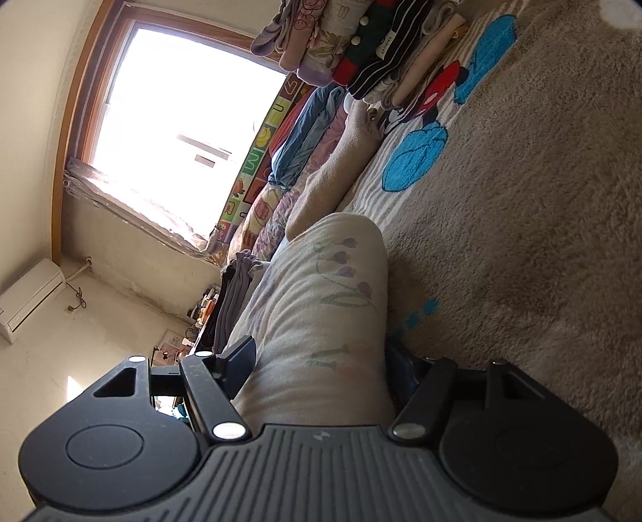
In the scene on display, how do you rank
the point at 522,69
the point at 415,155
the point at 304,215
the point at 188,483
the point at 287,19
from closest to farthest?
1. the point at 188,483
2. the point at 522,69
3. the point at 415,155
4. the point at 287,19
5. the point at 304,215

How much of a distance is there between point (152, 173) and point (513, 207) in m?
2.332

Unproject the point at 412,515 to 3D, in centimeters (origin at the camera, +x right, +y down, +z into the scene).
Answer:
(1.4, 3.9, 3.3)

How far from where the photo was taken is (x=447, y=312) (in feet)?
0.378

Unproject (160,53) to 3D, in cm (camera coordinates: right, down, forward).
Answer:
(-110.6, -145.1, 155.3)

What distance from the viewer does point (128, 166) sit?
6.244 feet

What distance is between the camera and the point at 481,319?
94 mm

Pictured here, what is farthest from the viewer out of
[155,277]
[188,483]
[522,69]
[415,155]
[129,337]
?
[155,277]

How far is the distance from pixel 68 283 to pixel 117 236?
71.1cm

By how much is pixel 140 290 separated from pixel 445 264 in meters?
2.832

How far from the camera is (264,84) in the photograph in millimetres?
1701

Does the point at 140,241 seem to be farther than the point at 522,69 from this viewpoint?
Yes

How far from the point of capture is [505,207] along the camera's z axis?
0.340 ft

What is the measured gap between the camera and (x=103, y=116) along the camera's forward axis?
172.6 centimetres

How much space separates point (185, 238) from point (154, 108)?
97.9cm

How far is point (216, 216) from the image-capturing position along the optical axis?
6.585 feet

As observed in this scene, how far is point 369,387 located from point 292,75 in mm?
1833

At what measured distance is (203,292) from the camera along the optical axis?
237.2cm

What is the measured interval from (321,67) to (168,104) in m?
1.919

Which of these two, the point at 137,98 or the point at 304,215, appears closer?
the point at 304,215

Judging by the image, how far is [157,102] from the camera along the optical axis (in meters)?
1.722

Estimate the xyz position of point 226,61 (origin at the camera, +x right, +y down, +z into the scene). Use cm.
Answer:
(-60.7, -130.1, 162.2)

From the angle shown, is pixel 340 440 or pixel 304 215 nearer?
pixel 340 440
